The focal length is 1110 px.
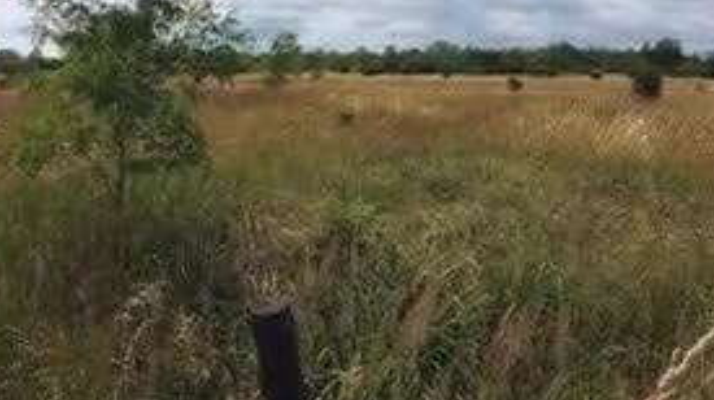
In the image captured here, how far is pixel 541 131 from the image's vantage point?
14.5 metres

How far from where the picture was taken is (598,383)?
508 centimetres

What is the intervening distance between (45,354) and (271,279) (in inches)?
52.1

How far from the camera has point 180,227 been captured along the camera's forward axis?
263 inches

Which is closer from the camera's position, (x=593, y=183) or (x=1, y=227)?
(x=1, y=227)

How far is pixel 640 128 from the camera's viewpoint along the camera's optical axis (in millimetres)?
13913

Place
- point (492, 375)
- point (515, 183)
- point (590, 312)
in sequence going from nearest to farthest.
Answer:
point (492, 375) < point (590, 312) < point (515, 183)

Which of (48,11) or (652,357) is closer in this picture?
(652,357)

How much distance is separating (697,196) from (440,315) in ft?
17.8

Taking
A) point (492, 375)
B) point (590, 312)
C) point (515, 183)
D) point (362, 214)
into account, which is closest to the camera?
point (492, 375)

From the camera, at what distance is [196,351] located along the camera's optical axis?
17.6ft

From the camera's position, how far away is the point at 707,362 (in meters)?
5.01

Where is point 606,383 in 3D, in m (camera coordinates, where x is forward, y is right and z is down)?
(5.11, 1.16, 0.85)

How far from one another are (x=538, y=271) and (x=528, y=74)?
74456 millimetres

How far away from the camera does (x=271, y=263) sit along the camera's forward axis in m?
6.30

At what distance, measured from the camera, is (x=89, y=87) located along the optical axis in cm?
669

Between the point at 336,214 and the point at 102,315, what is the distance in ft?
5.67

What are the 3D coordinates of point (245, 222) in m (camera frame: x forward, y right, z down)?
(6.79, -0.68, 0.13)

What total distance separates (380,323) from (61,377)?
147 cm

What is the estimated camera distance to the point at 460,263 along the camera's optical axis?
19.6ft

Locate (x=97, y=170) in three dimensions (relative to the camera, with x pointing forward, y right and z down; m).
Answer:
(7.01, -1.63, -0.19)

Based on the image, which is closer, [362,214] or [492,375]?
[492,375]

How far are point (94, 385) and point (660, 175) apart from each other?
26.0ft
